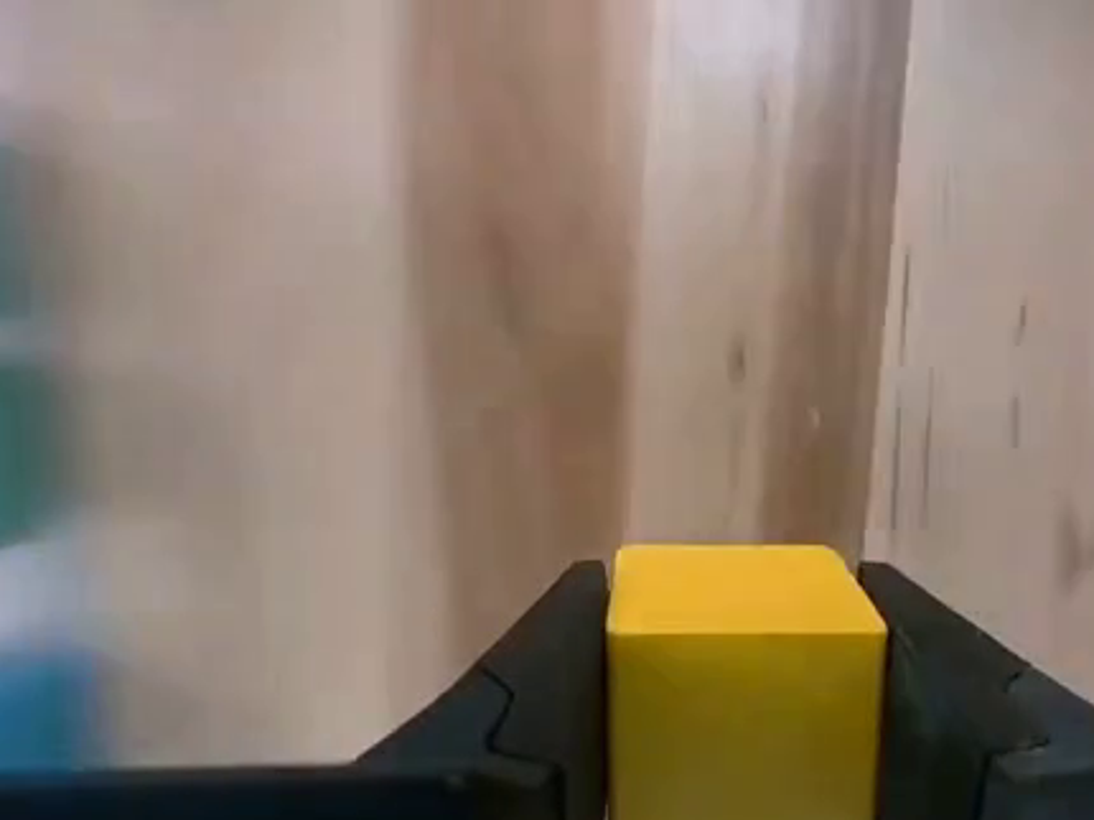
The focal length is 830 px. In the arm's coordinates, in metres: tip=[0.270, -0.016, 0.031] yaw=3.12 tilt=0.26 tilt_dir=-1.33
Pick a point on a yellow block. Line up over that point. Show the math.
Yellow block: pixel (746, 701)
Where the gripper would land: (722, 609)
Offset right in the picture ≈ 0.002 m
Offset up in the picture ≈ -0.001 m
Picture right, in the arm's axes = (cos(yaw), sin(yaw)) = (cos(3.12), sin(3.12)) = (-1.000, 0.022)
Picture up, in the arm's axes = (-sin(yaw), cos(yaw)) = (-0.022, -1.000)
Move = offset right × picture right + offset up × picture up = 0.002 × (-1.000, 0.022) + (-0.001) × (-0.022, -1.000) = (-0.002, 0.001) m
New position = tip + move = (0.270, -0.016) + (-0.002, 0.001) = (0.268, -0.015) m
Distance to move = √((-0.002)² + 0.001²) = 0.002 m
Already lined up (within 0.02 m)? 0.002 < 0.02, so yes
